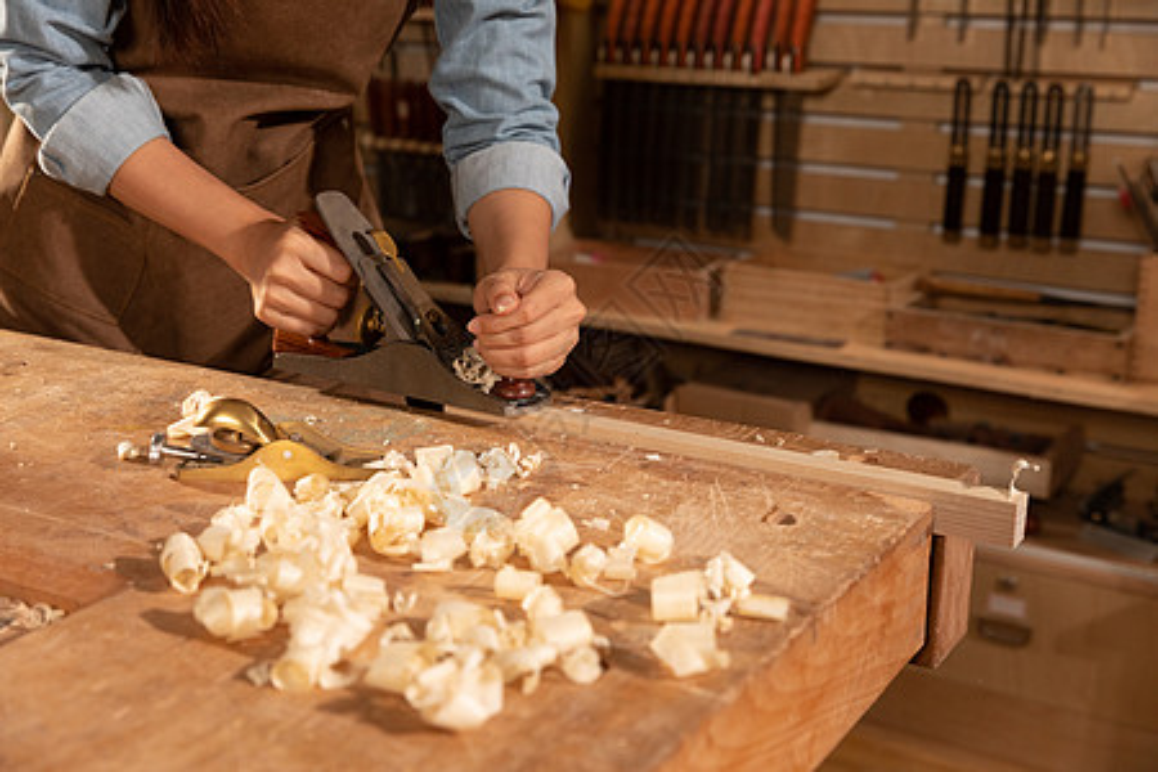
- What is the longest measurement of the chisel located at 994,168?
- It measures roughly 0.7 ft.
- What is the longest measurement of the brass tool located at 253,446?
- It measures roughly 0.6 ft.
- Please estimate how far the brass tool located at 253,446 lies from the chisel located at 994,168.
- ~5.3 ft
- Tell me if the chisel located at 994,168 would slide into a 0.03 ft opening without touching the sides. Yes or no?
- No.
